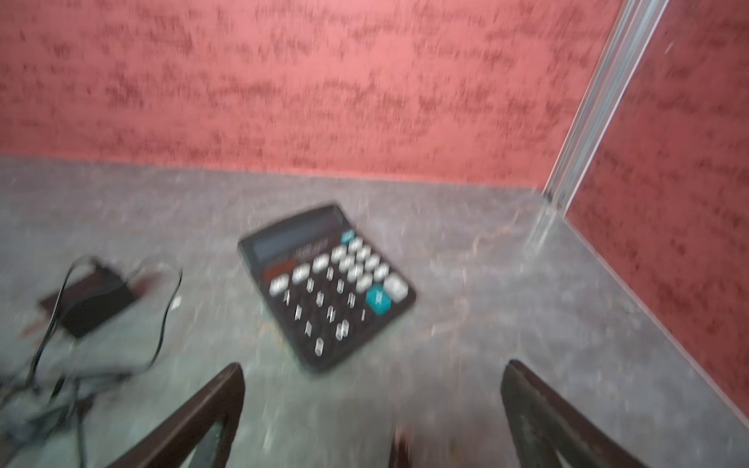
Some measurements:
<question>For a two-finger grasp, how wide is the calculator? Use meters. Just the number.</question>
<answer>0.117</answer>
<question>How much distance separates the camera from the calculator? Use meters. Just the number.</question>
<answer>0.246</answer>
